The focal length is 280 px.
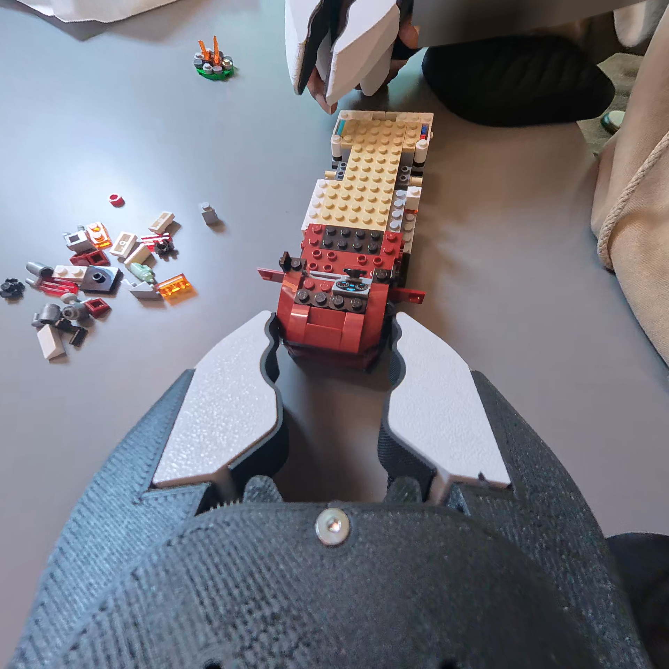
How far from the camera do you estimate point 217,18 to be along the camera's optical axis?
11.26 inches

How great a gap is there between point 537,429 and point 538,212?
16.9 cm

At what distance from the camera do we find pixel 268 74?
0.257 m

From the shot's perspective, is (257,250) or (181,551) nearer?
(181,551)

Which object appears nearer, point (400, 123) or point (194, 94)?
point (400, 123)

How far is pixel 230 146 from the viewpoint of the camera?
21.5cm

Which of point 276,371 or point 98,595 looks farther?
point 276,371

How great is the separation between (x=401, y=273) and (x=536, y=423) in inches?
4.33

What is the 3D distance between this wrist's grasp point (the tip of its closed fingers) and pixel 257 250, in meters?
0.076

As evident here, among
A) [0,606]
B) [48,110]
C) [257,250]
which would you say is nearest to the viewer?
[0,606]

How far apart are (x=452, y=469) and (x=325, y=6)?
0.245 metres

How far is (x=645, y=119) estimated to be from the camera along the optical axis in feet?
0.591

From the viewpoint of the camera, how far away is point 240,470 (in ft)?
0.212

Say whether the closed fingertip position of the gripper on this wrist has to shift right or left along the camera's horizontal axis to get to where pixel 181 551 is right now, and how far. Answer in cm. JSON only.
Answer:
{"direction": "left", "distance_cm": 2.5}

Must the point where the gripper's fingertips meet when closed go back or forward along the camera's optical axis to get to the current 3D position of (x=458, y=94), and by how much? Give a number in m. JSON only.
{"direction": "forward", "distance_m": 0.107}

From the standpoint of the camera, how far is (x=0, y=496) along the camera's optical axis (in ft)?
0.389

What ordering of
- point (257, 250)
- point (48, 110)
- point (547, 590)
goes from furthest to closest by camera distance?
point (48, 110) → point (257, 250) → point (547, 590)

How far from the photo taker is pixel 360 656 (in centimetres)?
3.7

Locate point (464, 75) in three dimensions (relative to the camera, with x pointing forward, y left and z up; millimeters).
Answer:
(251, -116, 232)

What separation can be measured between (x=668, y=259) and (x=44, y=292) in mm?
362

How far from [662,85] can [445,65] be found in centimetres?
16.2

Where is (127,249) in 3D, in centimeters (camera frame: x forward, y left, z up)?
(16.6, 12.3, 5.0)

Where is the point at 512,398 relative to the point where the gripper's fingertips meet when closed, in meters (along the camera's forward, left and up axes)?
(0.013, -0.101, -0.045)

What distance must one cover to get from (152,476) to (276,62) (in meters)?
0.353

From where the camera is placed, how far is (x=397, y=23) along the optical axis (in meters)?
0.159

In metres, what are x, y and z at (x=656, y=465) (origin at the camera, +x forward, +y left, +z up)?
(0.150, -0.172, -0.070)

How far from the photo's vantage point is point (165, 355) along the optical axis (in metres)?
0.149
